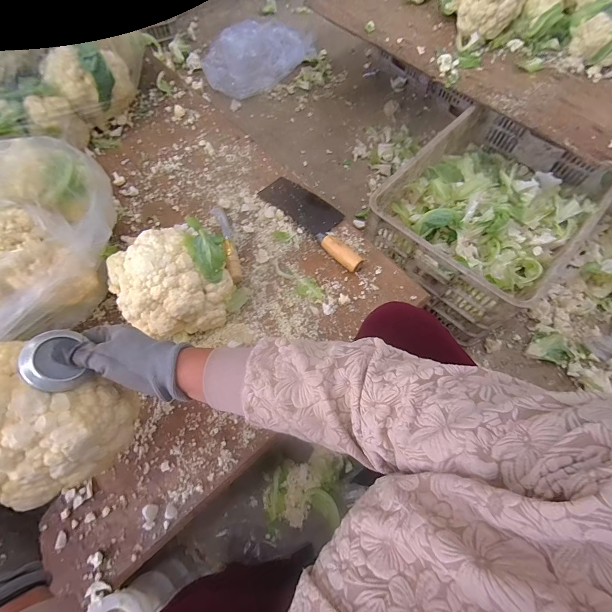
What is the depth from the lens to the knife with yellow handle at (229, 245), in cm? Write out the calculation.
Edge pixels: (218, 206), (238, 284)
Real size across the view ≈ 15.1 cm
Size in the image = √((238 − 218)² + (284 − 206)²) = 81 px
Focal length ≈ 320 px
Depth = focal length × real size / size in the image = 320 × 15.1 / 81 = 59.7 cm
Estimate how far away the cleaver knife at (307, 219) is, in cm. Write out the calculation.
Edge pixels: (270, 183), (363, 261)
Real size across the view ≈ 23.6 cm
Size in the image = √((363 − 270)² + (261 − 183)²) = 121 px
Depth = focal length × real size / size in the image = 320 × 23.6 / 121 = 62.4 cm
